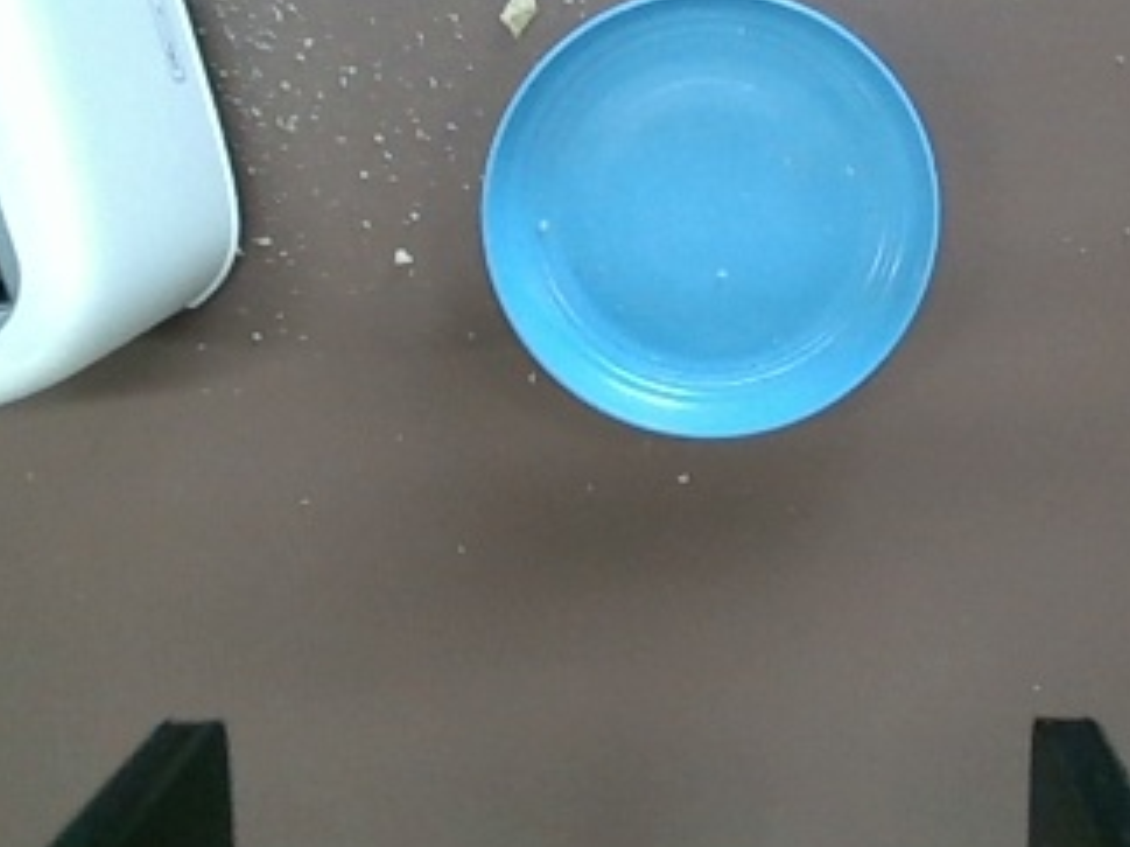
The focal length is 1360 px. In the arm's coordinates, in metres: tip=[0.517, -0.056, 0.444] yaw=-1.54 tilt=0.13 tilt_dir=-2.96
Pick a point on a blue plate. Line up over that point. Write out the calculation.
Blue plate: pixel (715, 211)
Where the gripper would land: (681, 165)
Offset right in the image ≈ 0.015 m
Offset up in the image ≈ -0.021 m
Image right, in the arm's axes = (cos(yaw), sin(yaw)) = (cos(-1.54), sin(-1.54)) = (0.031, -1.000)
Image up, in the arm's axes = (-sin(yaw), cos(yaw)) = (1.000, 0.031)
Move = offset right · image right + offset up · image up = 0.015 · (0.031, -1.000) + (-0.021) · (1.000, 0.031) = (-0.021, -0.016) m
Target = tip + move = (0.517, -0.056) + (-0.021, -0.016) = (0.496, -0.072) m
Distance to move = √((-0.021)² + (-0.016)²) = 0.026 m
Already lined up (within 0.02 m)? 0.026 ≥ 0.02, so no
